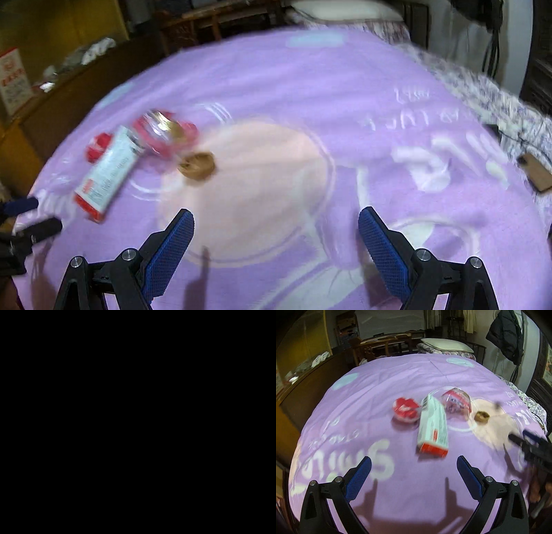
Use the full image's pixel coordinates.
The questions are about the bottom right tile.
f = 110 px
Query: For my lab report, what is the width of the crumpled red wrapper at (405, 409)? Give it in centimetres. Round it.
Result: 5
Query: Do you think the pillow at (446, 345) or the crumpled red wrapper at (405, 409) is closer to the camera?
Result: crumpled red wrapper
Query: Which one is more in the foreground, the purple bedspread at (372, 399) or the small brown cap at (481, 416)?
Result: small brown cap
